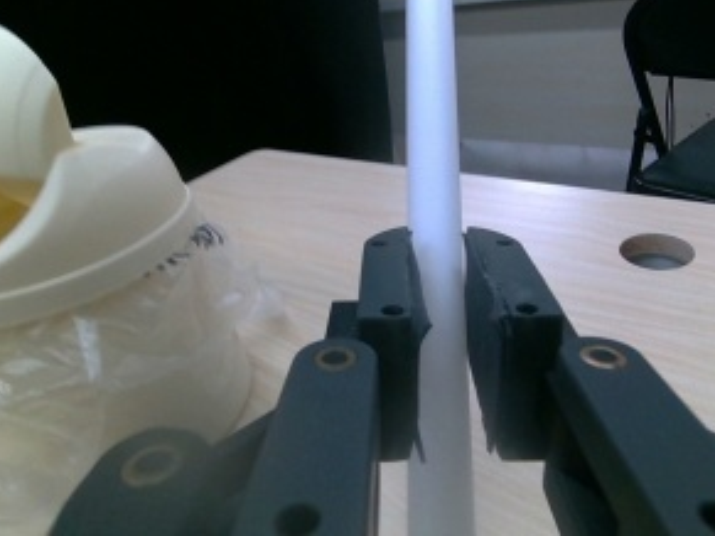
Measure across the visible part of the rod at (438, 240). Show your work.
Physical span ≈ 1.0 cm
Edges: (412, 241), (463, 240)
Span in the image = √((463 − 412)² + (241 − 240)²) = 51 px
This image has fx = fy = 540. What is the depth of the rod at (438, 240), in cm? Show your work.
Distance = focal length × physical span / span in the image = 540 × 1.0 / 51 = 10.6 cm
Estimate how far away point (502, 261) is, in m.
0.091
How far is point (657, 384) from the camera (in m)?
0.064
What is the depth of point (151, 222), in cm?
24.5
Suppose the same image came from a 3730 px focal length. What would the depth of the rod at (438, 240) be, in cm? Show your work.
Distance = focal length × physical span / span in the image = 3730 × 1.0 / 51 = 73.1 cm
